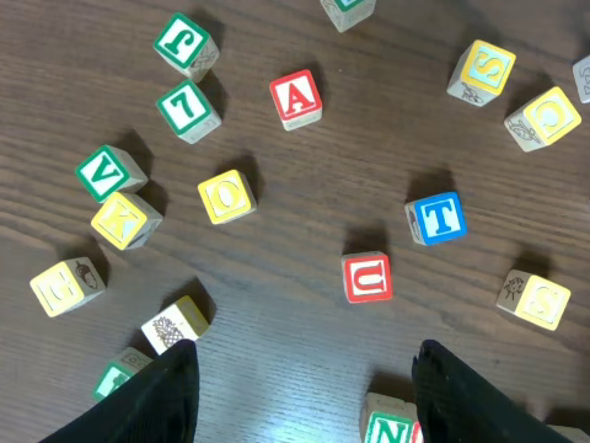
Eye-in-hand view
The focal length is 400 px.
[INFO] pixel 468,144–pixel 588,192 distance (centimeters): 10
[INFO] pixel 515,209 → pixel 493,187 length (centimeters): 2
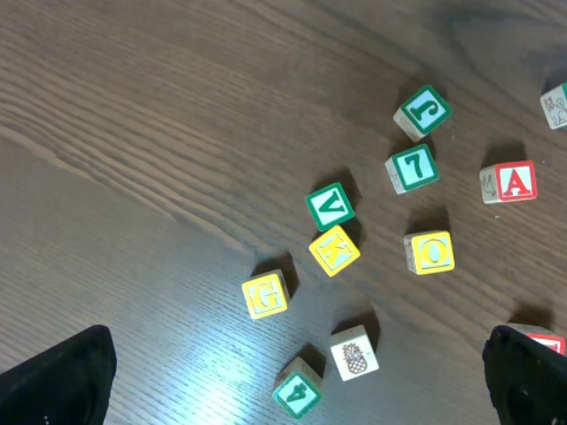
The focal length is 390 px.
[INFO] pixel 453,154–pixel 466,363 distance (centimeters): 18
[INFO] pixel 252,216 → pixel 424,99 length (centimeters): 17
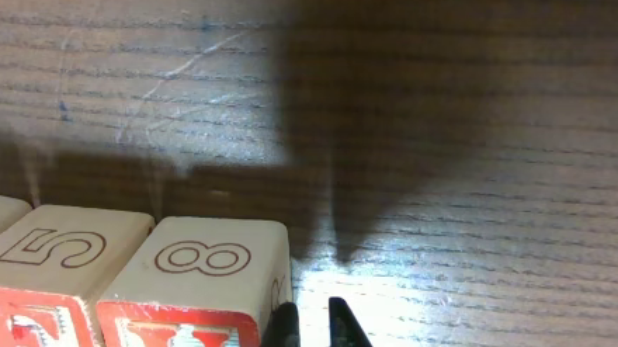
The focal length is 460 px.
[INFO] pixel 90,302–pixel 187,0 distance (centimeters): 6
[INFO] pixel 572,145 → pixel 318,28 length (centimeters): 5
